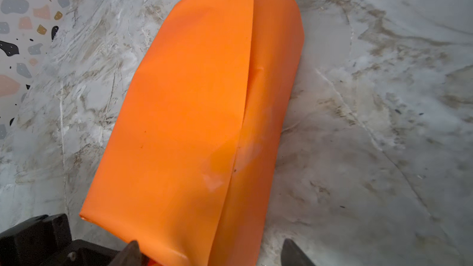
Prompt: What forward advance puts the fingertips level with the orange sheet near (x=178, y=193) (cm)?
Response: 3.5 centimetres

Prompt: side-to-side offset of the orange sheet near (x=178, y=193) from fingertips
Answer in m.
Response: Left: 0.021 metres

